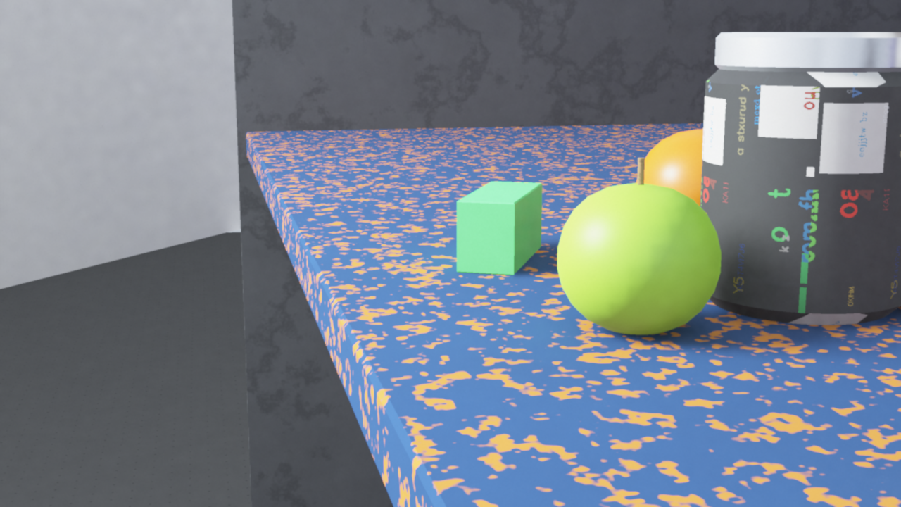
- the jar at pixel (805, 174) observed depth: 41.3 cm
- depth at the block at pixel (498, 227): 51.4 cm
- estimated depth of point (633, 299): 38.9 cm
